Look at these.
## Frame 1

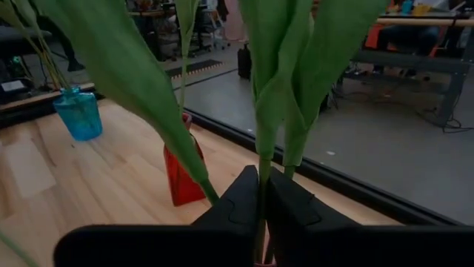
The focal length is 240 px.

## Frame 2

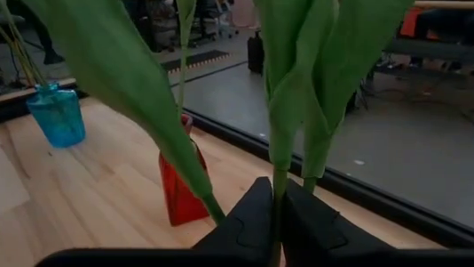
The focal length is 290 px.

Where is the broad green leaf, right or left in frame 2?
left
